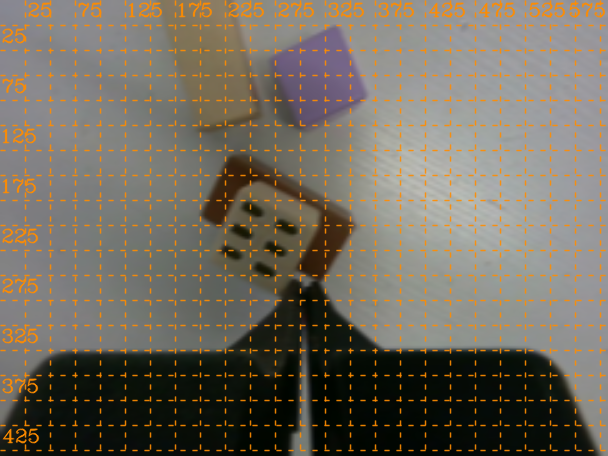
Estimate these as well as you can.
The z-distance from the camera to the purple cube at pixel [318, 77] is 14.3 centimeters.
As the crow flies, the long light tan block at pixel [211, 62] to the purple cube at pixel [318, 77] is 5.0 centimeters.
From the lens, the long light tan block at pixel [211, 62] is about 15.9 centimeters away.
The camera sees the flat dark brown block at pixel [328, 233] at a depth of 15.5 centimeters.
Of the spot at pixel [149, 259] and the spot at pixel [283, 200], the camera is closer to the spot at pixel [283, 200].
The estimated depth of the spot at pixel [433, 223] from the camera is 18.1 centimeters.
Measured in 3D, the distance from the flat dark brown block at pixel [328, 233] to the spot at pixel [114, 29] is 13.7 centimeters.
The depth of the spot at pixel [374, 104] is 17.2 centimeters.
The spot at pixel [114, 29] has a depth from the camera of 17.2 centimeters.
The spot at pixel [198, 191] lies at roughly 18.5 centimeters from the camera.
